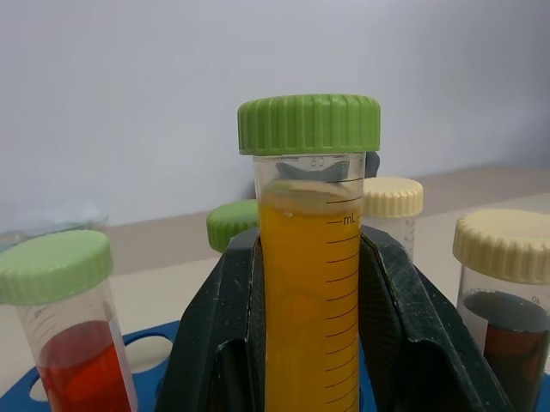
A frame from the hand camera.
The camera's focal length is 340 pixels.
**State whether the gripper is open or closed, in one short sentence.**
The gripper is closed around an object.

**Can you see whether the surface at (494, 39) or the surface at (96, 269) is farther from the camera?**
the surface at (494, 39)

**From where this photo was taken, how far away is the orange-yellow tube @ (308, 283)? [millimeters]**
81 mm

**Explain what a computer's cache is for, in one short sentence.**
A cache keeps frequently used data close at hand so it can be accessed faster.

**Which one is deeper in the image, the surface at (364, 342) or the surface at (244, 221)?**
the surface at (244, 221)

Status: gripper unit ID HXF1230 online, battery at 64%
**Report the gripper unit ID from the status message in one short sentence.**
The gripper unit ID is HXF1230.

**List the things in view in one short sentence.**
There are several clear tubes with green or beige caps, some holding coloured liquid, a blue rack with round holes, and dark gripper fingers.

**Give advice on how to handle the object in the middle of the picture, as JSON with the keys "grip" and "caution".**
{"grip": "Hold it by the sides with gentle, even pressure", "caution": "Keep it upright and move it slowly to avoid spills"}

